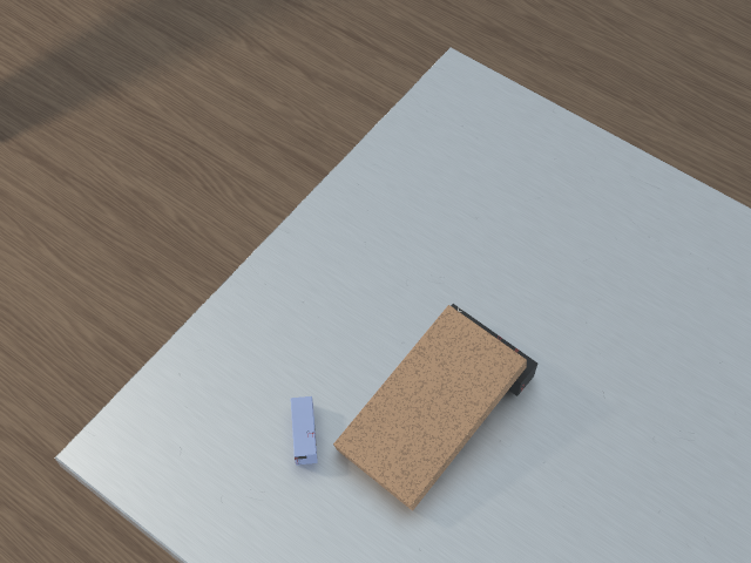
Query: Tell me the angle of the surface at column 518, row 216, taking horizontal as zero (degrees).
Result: 0
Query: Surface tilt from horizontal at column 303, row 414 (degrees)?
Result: 0
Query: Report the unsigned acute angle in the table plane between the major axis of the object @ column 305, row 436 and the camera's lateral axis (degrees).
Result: 84
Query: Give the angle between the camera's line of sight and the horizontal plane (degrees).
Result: 59
